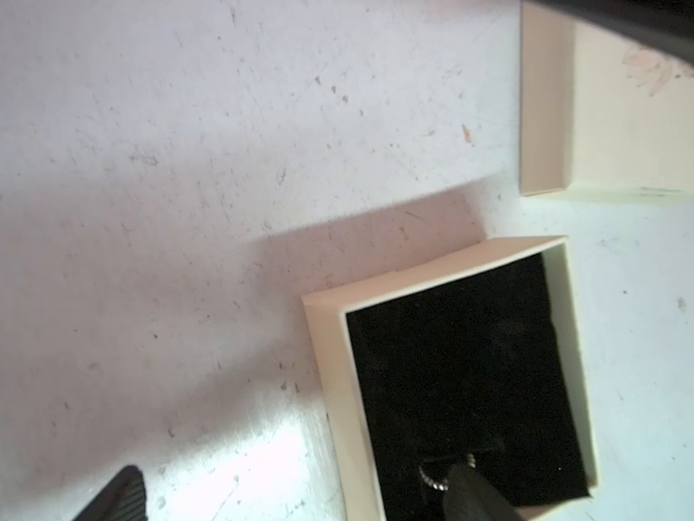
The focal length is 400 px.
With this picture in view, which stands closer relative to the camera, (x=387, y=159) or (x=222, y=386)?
(x=222, y=386)

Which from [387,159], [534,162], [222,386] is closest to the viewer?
[222,386]

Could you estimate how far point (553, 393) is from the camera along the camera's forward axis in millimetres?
146

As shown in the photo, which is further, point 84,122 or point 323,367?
point 323,367

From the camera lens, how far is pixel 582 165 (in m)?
0.16

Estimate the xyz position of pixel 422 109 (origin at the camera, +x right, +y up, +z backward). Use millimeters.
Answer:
(26, 51, -152)

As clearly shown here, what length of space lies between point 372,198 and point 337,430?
2.92 inches

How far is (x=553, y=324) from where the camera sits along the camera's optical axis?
0.476ft

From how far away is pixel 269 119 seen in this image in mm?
127

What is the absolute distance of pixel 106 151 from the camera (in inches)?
4.20

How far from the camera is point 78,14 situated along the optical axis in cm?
10.3

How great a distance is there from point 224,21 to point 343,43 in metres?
0.04

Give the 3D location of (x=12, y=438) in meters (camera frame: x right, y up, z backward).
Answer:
(-0.092, -0.046, -0.099)

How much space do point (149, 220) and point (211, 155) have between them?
0.086 ft

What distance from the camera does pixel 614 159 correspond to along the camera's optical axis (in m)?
0.17

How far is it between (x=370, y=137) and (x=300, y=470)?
0.11 metres

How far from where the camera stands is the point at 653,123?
0.18 meters

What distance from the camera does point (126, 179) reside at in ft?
0.36

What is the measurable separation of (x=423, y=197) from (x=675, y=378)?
167 mm

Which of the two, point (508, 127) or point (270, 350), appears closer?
point (270, 350)

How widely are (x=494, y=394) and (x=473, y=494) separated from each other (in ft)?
0.20

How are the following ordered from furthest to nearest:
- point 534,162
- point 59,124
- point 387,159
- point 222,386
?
point 534,162 > point 387,159 > point 222,386 > point 59,124

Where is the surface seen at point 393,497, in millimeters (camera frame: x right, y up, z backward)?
(14, -72, -134)
